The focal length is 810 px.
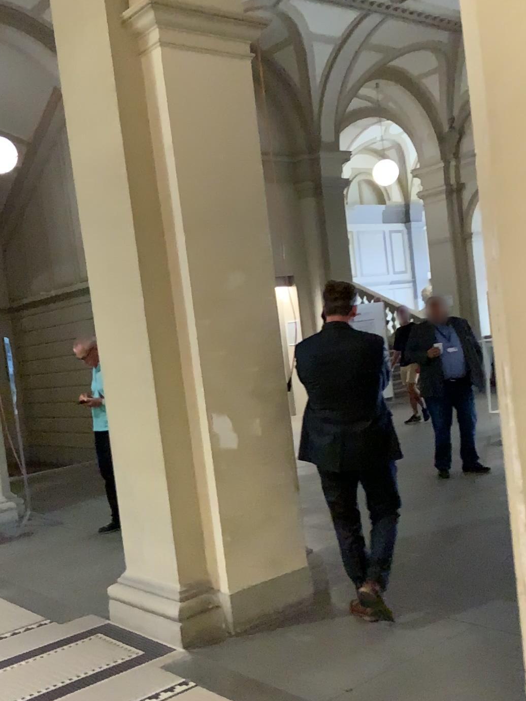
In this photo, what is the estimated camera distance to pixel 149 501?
4.29m

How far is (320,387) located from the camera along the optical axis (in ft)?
13.2

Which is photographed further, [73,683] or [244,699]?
[73,683]

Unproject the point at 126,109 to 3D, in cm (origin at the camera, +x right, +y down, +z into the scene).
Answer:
(-70, -124, 423)

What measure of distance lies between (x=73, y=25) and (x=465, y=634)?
12.0 feet

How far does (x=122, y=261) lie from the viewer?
434 cm

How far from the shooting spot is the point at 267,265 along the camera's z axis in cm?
451

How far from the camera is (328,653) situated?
3.77 metres

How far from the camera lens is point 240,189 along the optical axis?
4385 mm

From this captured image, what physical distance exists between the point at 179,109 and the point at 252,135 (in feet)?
1.45

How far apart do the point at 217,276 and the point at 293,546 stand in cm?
156

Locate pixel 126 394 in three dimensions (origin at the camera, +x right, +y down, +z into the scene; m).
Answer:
(-0.73, 0.24, 4.35)

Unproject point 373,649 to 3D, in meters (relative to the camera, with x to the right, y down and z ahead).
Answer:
(0.52, 1.40, 3.75)

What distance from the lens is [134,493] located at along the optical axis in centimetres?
439

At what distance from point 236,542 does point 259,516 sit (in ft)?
0.65

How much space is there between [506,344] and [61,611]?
3.41 metres

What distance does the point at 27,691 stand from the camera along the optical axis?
3.67m

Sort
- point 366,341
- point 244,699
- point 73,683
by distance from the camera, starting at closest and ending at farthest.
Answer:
point 244,699 < point 73,683 < point 366,341

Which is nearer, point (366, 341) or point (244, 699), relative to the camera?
point (244, 699)

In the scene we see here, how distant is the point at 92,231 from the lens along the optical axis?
14.6 feet

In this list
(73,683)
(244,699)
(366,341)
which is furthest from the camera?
(366,341)

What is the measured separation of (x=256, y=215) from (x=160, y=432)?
50.7 inches
